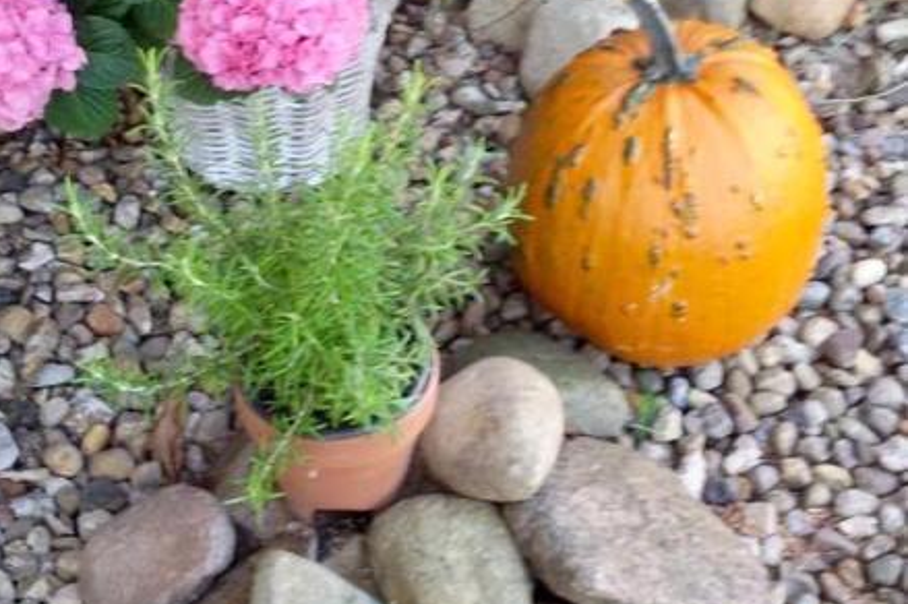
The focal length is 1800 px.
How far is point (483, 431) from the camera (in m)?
1.76
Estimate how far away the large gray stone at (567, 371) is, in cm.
196.6
